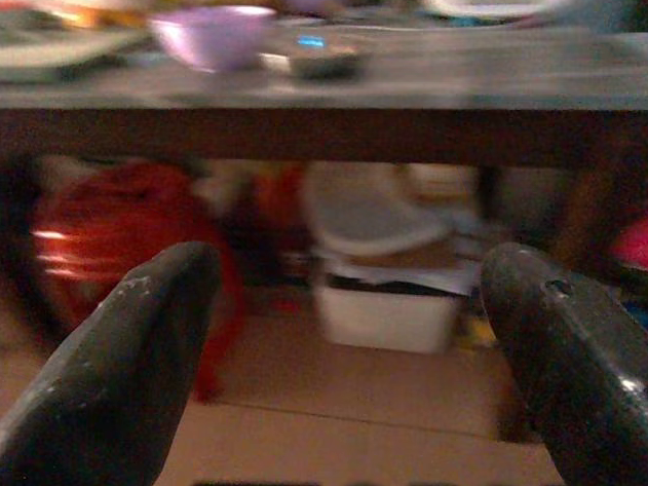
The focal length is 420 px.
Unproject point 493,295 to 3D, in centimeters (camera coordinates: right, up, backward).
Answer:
(3.8, -1.2, -9.3)

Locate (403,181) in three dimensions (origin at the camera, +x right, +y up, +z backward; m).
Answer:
(0.192, 0.149, -1.009)

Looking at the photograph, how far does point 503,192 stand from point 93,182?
879 millimetres

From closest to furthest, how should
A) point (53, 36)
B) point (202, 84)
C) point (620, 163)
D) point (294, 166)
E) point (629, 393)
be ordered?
point (629, 393)
point (620, 163)
point (202, 84)
point (53, 36)
point (294, 166)

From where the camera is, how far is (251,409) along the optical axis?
0.850m

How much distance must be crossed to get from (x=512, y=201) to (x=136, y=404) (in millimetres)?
965

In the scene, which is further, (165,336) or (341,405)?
(341,405)

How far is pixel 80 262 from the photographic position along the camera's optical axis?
0.831m

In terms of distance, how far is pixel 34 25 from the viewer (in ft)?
2.744

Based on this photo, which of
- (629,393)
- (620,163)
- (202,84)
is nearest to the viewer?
(629,393)

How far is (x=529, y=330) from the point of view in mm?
77

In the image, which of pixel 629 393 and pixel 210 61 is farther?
pixel 210 61

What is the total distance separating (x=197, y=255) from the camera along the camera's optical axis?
86 mm

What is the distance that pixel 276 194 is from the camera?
1.005m

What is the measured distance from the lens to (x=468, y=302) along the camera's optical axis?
0.860 metres

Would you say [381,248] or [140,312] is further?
[381,248]

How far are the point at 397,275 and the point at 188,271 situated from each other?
2.521ft

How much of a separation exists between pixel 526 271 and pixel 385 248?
77.8 centimetres

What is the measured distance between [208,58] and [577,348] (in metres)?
0.542

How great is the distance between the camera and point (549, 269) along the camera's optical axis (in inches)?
3.08

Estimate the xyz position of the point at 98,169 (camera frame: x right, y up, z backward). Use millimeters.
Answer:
(-491, 161, -906)

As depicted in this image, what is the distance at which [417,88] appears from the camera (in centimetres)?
43.8

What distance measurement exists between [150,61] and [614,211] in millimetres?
644
